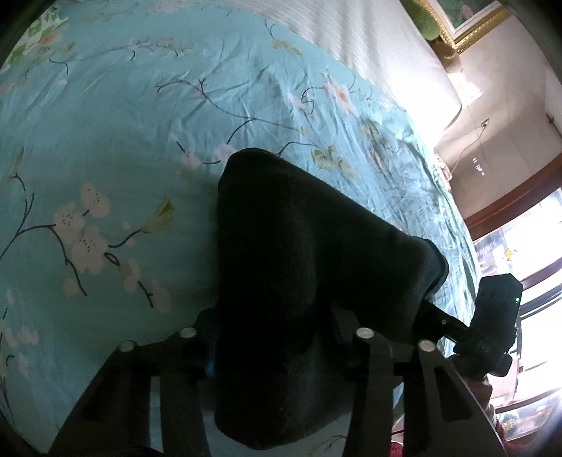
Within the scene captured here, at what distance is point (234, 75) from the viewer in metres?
0.211

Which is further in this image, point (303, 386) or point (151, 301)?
point (151, 301)

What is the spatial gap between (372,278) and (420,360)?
7.1 centimetres

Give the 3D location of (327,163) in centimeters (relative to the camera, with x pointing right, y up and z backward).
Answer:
(5.9, 8.5, -23.8)

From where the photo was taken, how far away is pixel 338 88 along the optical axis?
36.0 centimetres

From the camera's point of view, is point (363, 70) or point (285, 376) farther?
point (363, 70)

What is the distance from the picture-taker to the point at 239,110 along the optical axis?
0.629ft

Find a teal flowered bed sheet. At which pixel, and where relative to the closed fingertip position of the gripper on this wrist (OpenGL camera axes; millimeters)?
(123, 141), offset (-112, 104, 13)

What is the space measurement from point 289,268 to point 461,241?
674 millimetres

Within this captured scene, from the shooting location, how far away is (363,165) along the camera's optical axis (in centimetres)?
30.2

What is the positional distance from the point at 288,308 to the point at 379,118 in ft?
1.825

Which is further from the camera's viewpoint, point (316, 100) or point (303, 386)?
point (316, 100)

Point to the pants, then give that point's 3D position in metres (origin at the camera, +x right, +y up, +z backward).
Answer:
[292,267], at (0.007, -0.014, -0.098)

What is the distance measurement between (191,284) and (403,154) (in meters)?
0.519

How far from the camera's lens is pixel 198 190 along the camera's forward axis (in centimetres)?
13.9

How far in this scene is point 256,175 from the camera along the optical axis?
11.4 cm

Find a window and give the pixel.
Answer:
(520, 264)

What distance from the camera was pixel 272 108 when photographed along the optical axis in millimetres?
222

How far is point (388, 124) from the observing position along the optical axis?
47.7cm

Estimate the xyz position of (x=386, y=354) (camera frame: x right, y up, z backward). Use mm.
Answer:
(40, -43, -63)
